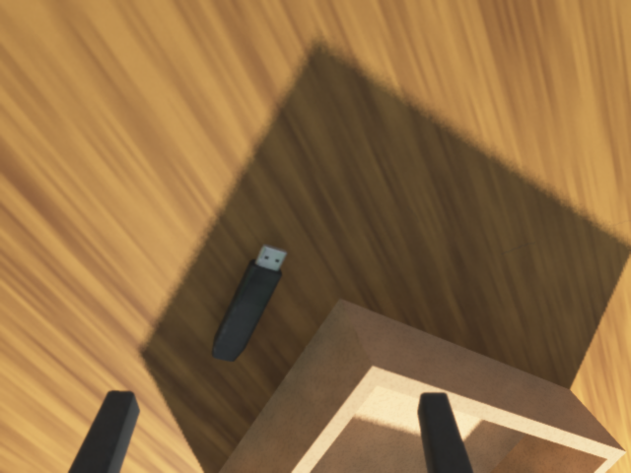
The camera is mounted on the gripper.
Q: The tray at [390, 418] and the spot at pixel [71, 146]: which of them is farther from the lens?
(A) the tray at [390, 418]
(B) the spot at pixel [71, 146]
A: A
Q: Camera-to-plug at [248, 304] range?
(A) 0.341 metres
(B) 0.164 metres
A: B
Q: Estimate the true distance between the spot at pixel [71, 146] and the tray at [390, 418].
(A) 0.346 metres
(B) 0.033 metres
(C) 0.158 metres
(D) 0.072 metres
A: C
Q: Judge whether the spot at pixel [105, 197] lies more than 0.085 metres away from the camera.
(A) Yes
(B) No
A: A
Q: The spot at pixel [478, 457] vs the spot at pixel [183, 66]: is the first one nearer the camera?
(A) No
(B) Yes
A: A
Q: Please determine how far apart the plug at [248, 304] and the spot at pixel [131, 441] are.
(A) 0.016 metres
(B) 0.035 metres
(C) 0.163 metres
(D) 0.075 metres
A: D
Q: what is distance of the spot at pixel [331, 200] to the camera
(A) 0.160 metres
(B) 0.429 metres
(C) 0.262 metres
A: A
